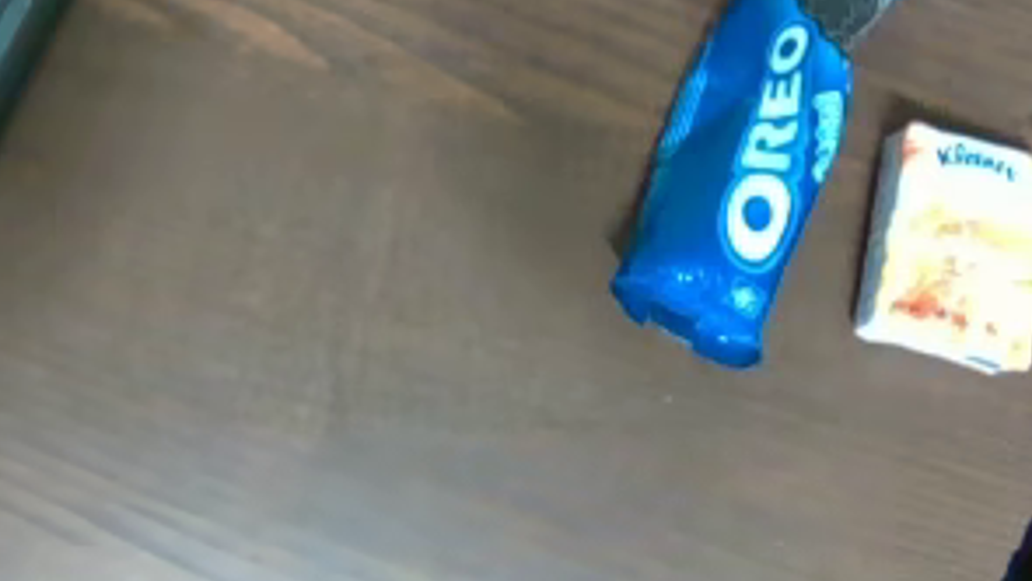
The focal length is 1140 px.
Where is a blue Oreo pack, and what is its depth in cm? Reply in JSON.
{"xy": [746, 145], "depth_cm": 38.4}
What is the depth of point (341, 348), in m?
0.396
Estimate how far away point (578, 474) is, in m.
0.385
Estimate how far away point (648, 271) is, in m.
0.371
